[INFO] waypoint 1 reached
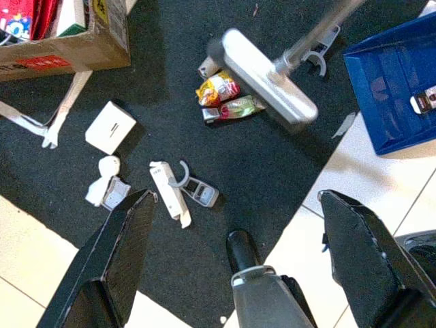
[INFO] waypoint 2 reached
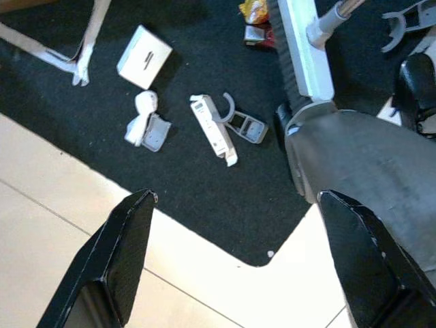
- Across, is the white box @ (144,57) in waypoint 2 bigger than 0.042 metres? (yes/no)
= yes
